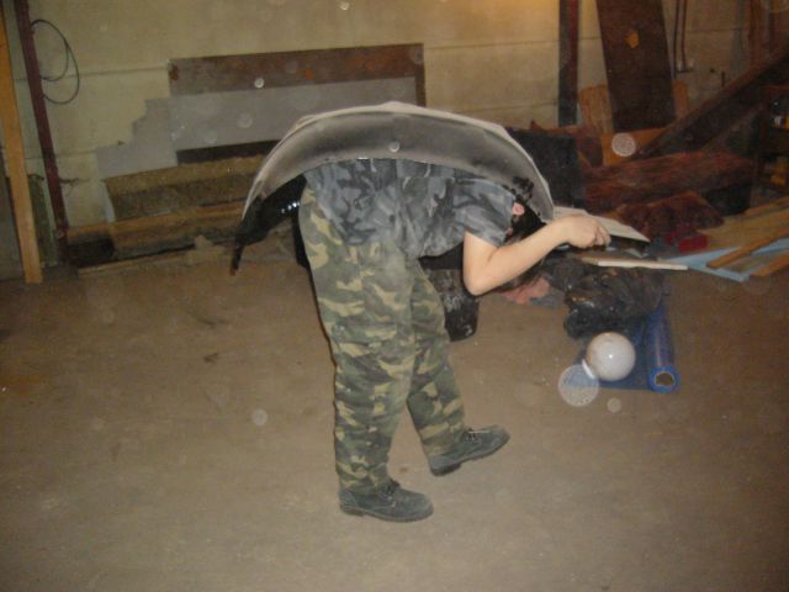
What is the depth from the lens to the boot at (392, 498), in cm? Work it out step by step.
Opposite edges: (338, 502), (432, 503)
Actual size across the view ≈ 28.6 cm
Size in the image = √((432 - 338)² + (503 - 502)²) = 94 px
Focal length ≈ 800 px
Depth = focal length · actual size / size in the image = 800 · 28.6 / 94 = 243.4 cm
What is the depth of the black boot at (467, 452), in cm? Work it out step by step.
Opposite edges: (428, 464), (507, 431)
Actual size across the view ≈ 28.7 cm
Size in the image = √((507 - 428)² + (464 - 431)²) = 86 px
Depth = focal length · actual size / size in the image = 800 · 28.7 / 86 = 267.0 cm
